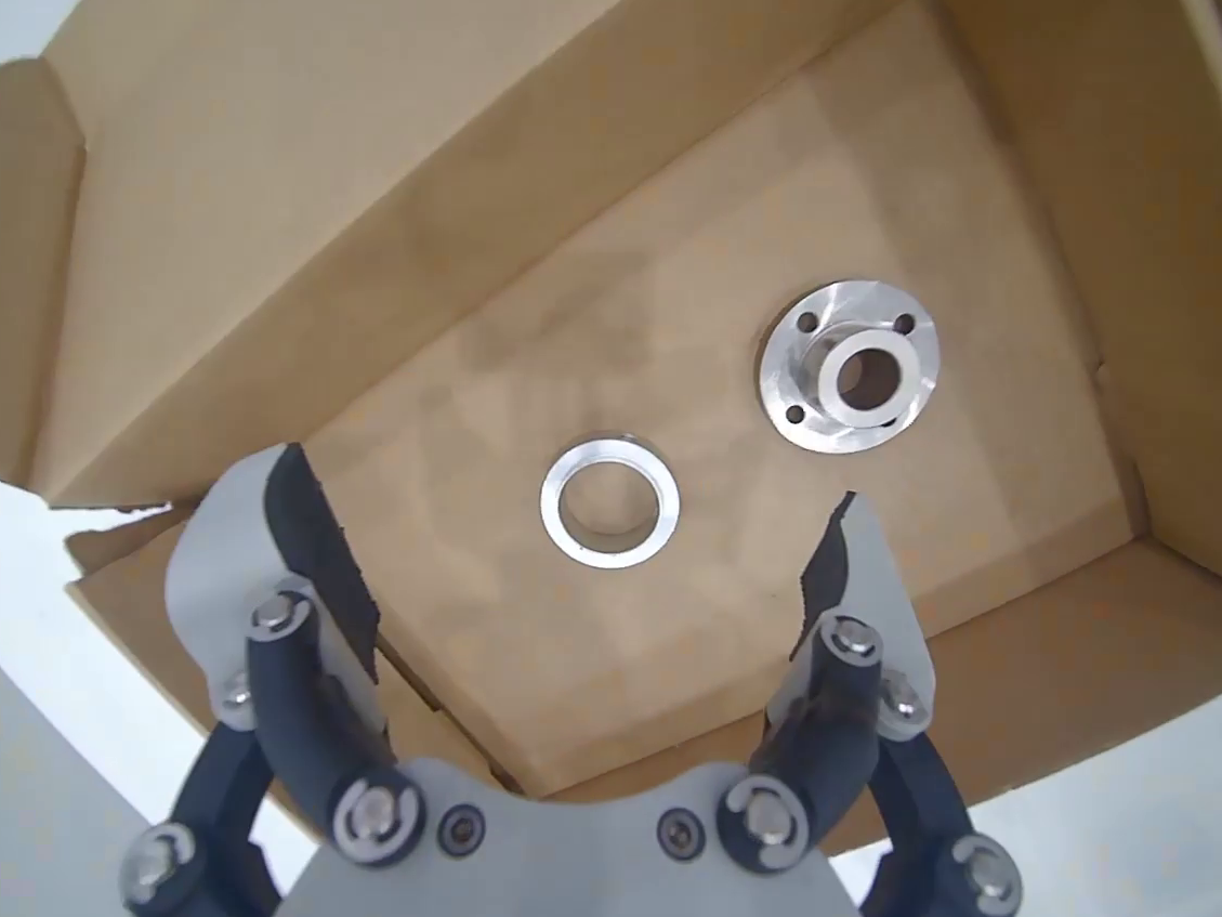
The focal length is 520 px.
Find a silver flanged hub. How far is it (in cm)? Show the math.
Pixel: (852, 362)
Endpoints: (759, 367), (938, 367)
Size in pixels = 938 - 759 = 179 px
Physical size ≈ 5.8 cm
Depth = focal length * physical size / size in pixels = 520 * 5.8 / 179 = 16.8 cm
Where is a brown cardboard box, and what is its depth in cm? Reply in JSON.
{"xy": [423, 195], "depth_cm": 12.0}
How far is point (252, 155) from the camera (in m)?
0.137
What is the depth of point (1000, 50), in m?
0.126
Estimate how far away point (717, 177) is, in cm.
15.9
